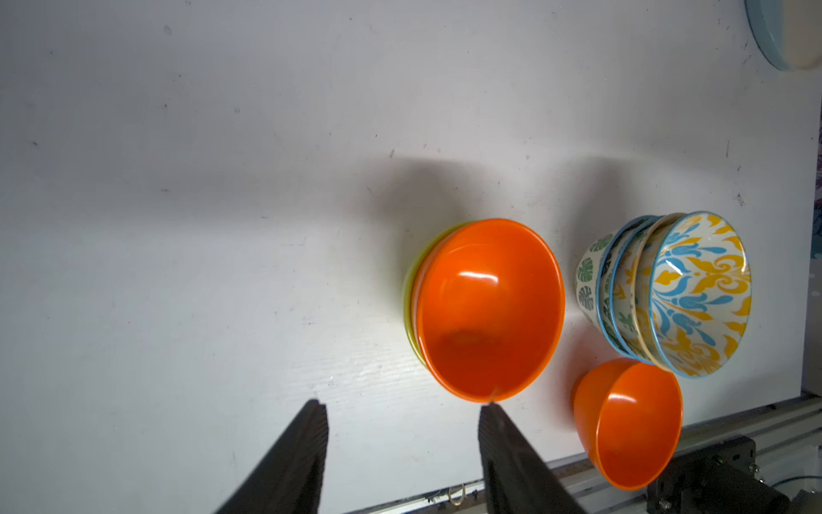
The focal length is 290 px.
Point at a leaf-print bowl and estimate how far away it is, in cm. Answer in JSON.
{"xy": [700, 273], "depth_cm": 25.6}
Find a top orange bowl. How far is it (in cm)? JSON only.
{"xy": [489, 295], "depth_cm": 23.5}
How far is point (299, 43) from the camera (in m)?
0.218
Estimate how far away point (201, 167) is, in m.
0.202
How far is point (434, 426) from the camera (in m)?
0.264
